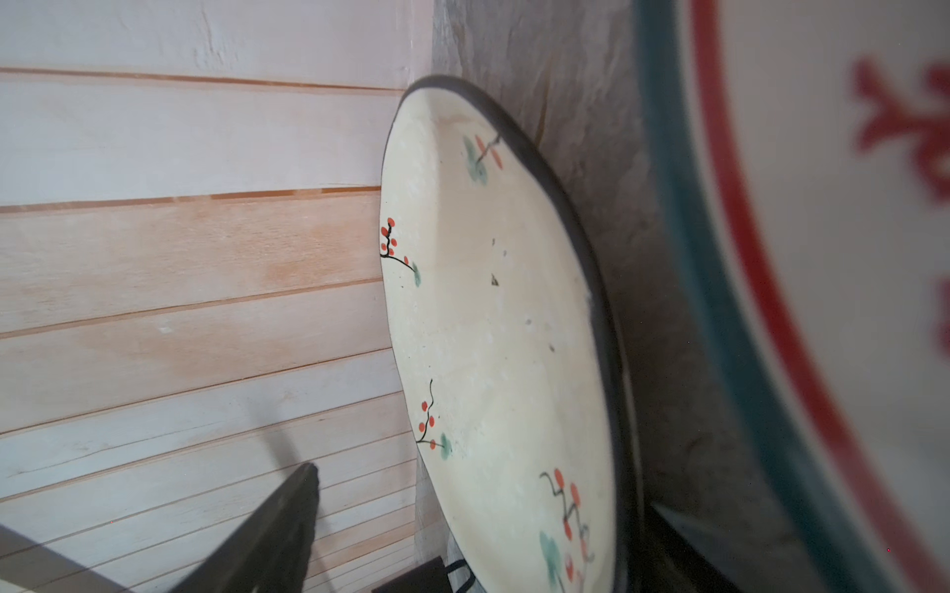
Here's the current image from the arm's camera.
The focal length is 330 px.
Q1. In image coordinates, is the sunburst plate at (823, 257) located right or left of the cream floral plate at (494, 317)?
A1. right

Q2. would the cream floral plate at (494, 317) travel farther from the camera or closer to it on its way to the sunburst plate at (823, 257)?
A2. closer

Q3. The gripper should steer clear of the sunburst plate at (823, 257). Does that mean moving down or up in the image?
A3. down

